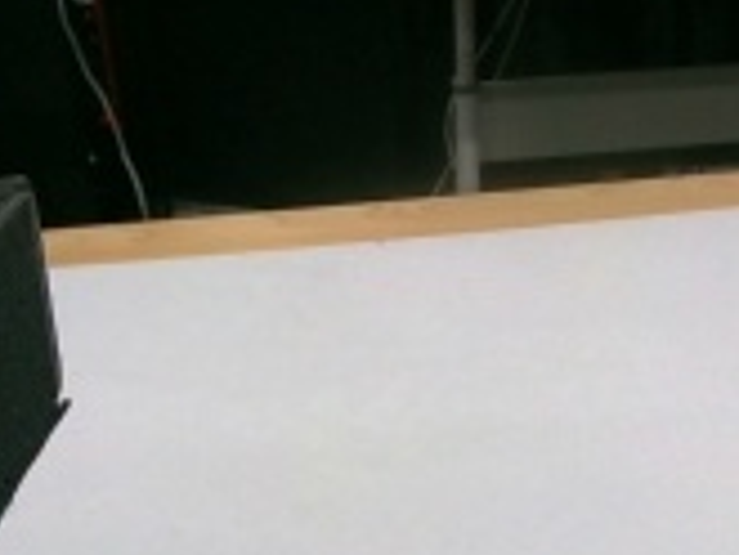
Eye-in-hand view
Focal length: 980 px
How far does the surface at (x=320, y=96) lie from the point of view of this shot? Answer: 218.5 centimeters
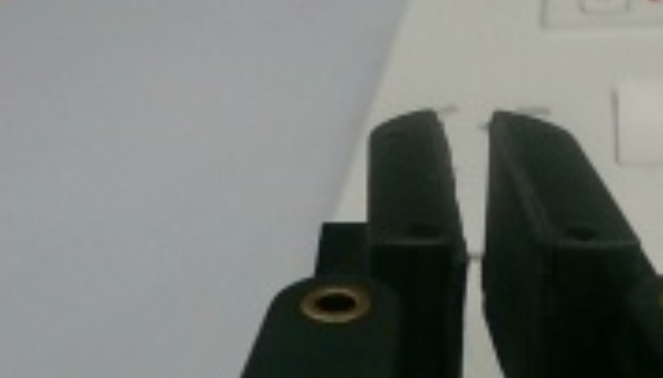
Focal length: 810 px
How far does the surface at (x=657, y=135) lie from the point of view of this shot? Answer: 18.1 centimeters
